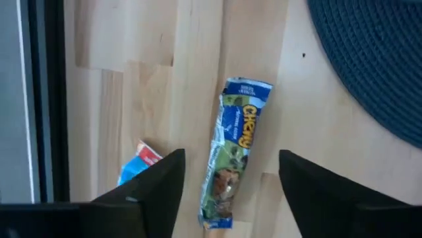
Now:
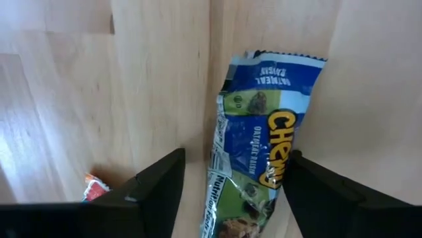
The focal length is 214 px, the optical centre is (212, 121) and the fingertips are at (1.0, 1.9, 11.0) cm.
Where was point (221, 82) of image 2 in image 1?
[222, 90]
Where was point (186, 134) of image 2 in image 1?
[201, 120]
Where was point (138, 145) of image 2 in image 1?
[173, 127]
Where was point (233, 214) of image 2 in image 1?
[224, 166]
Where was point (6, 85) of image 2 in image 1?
[111, 87]
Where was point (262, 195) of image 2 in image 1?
[239, 153]
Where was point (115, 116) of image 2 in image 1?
[164, 109]
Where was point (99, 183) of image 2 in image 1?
[148, 147]
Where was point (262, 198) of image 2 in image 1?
[239, 155]
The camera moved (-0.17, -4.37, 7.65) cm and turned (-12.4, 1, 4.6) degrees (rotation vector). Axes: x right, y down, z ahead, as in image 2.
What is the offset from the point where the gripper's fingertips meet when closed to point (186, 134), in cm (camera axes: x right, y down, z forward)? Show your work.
Match in image 1: (201, 120)
Lens distortion: small
Corrected for the turn = (201, 120) rotated by (12.4, -1, -4.6) degrees = (195, 74)
Shift in y = 74 - 134 = -60 px
Pixels from centre = 74 - 121 = -47 px
Depth = (focal length * move down - pixels from centre * move ahead) / shift = (214 * (-4.37) - (-47) * 7.65) / (-60) = (-935.18 - (-359.55)) / (-60) = -575.63 / (-60) = 9.6 cm
Right of the camera = (x - centre x) * depth / focal length = (186 - 212) * 9.6 / 214 = -1.2 cm
Down from the camera = (y - centre y) * depth / focal length = (134 - 121) * 9.6 / 214 = 0.6 cm
Offset = (right, down, depth) - fingertips = (-1.2, 0.6, 9.6) - (1.0, 1.9, 11.0) = (-2.2, -1.3, -1.4) cm
Between the fingers? maybe
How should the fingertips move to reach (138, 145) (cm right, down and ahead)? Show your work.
Match in image 1: (173, 127)
Lens distortion: small
Corrected for the turn = (173, 127) rotated by (12.4, -1, -4.6) degrees = (167, 84)
Shift in y = 84 - 145 = -61 px
Pixels from centre = 84 - 121 = -37 px
Depth = (focal length * move down - pixels from centre * move ahead) / shift = (214 * (-4.37) - (-37) * 7.65) / (-61) = (-935.18 - (-283.05)) / (-61) = -652.13 / (-61) = 10.7 cm
Right of the camera = (x - centre x) * depth / focal length = (138 - 212) * 10.7 / 214 = -3.7 cm
Down from the camera = (y - centre y) * depth / focal length = (145 - 121) * 10.7 / 214 = 1.2 cm
Offset = (right, down, depth) - fingertips = (-3.7, 1.2, 10.7) - (1.0, 1.9, 11.0) = (-4.7, -0.7, -0.3) cm
Between the fingers? maybe
